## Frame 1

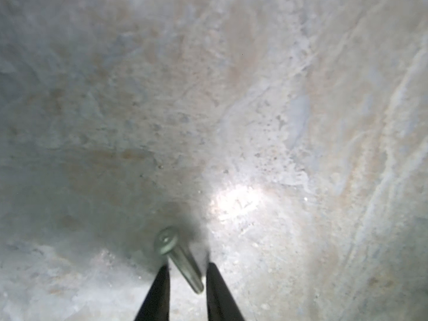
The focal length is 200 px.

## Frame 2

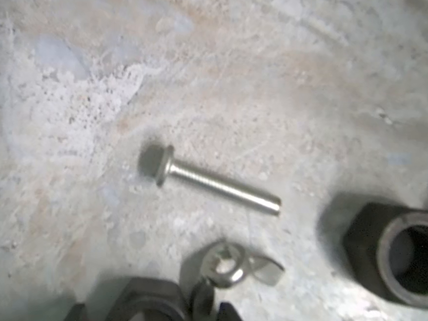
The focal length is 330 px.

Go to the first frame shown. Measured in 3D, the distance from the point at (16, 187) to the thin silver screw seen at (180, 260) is 3 inches.
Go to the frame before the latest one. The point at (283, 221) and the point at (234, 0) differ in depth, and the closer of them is the point at (234, 0).
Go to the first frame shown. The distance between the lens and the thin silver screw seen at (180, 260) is 4 inches.
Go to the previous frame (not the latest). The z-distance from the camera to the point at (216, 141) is 3 inches.
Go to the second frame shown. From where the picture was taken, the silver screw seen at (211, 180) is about 4 inches away.
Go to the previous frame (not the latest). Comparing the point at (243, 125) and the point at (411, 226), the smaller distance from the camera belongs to the point at (243, 125).
